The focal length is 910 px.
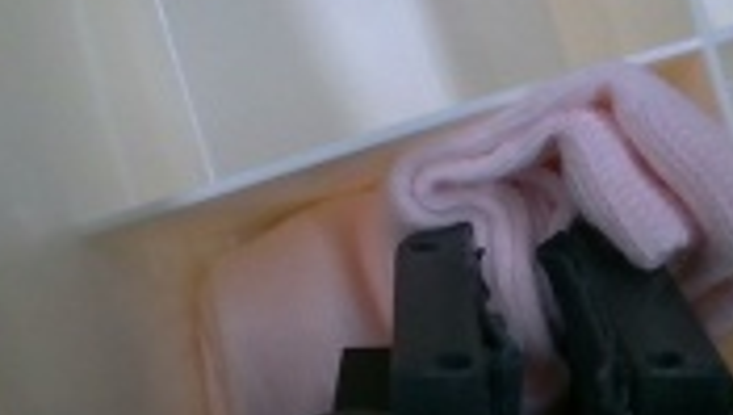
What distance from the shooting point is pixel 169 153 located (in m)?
0.138

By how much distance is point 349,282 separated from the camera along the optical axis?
3.87 inches

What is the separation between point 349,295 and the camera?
98 mm

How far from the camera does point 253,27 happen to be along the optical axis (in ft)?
0.453

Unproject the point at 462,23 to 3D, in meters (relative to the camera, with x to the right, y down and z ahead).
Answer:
(0.015, -0.028, 0.138)

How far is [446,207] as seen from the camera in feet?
0.307

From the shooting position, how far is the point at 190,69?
0.138 m

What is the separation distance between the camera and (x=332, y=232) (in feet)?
0.328

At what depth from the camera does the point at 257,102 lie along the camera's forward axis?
0.137 meters

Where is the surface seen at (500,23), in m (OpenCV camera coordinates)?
(0.021, -0.028, 0.138)

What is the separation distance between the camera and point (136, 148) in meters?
0.136
